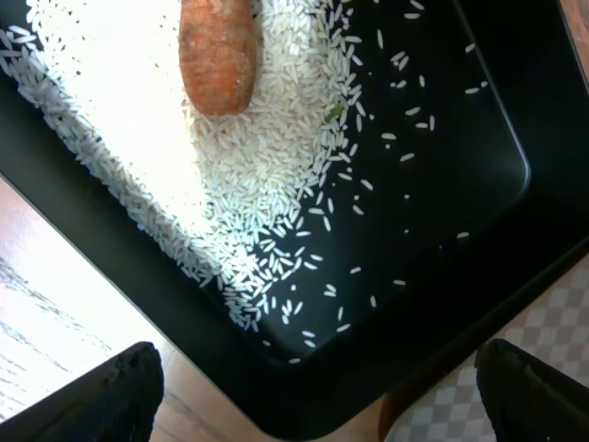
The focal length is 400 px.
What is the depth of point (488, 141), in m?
0.197
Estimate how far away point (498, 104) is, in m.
0.192
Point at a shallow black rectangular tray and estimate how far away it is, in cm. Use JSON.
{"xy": [523, 176], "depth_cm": 20.7}
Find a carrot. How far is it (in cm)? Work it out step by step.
Pixel: (217, 38)
Edges: (179, 57), (255, 57)
Size in the image = 255 - 179 = 76 px
Actual size ≈ 2.5 cm
Depth = focal length · actual size / size in the image = 400 · 2.5 / 76 = 13.2 cm
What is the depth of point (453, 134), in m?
0.191
